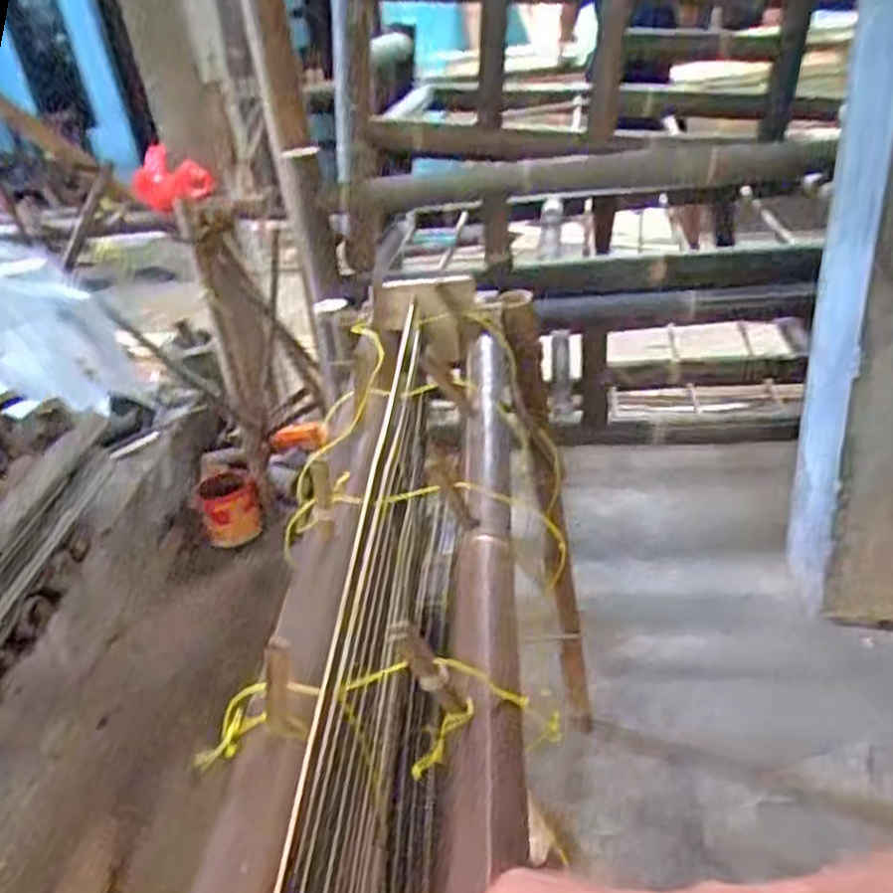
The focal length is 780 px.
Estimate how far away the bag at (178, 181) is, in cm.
172.2
